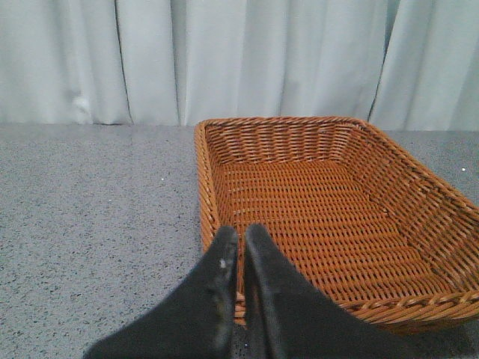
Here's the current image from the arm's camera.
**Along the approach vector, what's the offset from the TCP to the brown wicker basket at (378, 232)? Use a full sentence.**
The approach depth from the fingertips to the brown wicker basket at (378, 232) is about 23.2 centimetres.

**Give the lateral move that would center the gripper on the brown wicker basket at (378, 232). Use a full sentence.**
Lining my fingers up with the brown wicker basket at (378, 232) takes a sideways move of 14.5 centimetres to the right.

